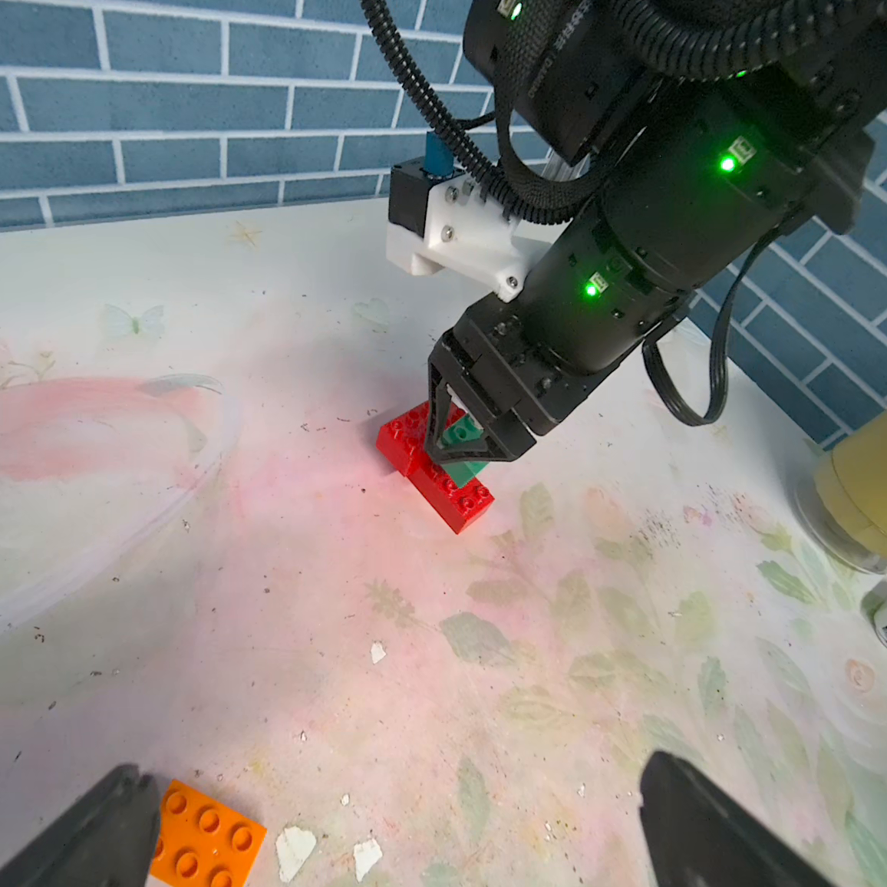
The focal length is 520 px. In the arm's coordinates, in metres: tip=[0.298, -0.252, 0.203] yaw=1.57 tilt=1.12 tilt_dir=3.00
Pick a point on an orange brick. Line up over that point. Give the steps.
Orange brick: at (203, 853)
Spot straight below the gripper: (283, 834)
Error right in the picture ~ -0.035 m
Error up in the picture ~ -0.008 m
Picture right, in the arm's axes = (cos(yaw), sin(yaw)) = (cos(1.57), sin(1.57)) = (0.001, 1.000)
Picture up, in the arm's axes = (-sin(yaw), cos(yaw)) = (-1.000, 0.001)
Move = error right * picture right + error up * picture up = -0.035 * (0.001, 1.000) + (-0.008) * (-1.000, 0.001) = (0.008, -0.035) m
Goal = tip + move = (0.298, -0.252) + (0.008, -0.035) = (0.306, -0.287) m
Distance to move = sqrt(0.008**2 + (-0.035)**2) = 0.036 m
Lined up before the move (within 0.02 m)? 0.036 >= 0.02, so no
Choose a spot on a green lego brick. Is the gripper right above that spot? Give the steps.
Green lego brick: at (464, 475)
Spot straight below the gripper: (283, 834)
Error right in the picture ~ 0.083 m
Error up in the picture ~ 0.174 m
Picture right, in the arm's axes = (cos(yaw), sin(yaw)) = (cos(1.57), sin(1.57)) = (0.001, 1.000)
Picture up, in the arm's axes = (-sin(yaw), cos(yaw)) = (-1.000, 0.001)
Move = error right * picture right + error up * picture up = 0.083 * (0.001, 1.000) + 0.174 * (-1.000, 0.001) = (-0.174, 0.083) m
Goal = tip + move = (0.298, -0.252) + (-0.174, 0.083) = (0.124, -0.169) m
Distance to move = sqrt((-0.174)**2 + 0.083**2) = 0.193 m
Lined up (within 0.02 m)? 0.193 >= 0.02, so no
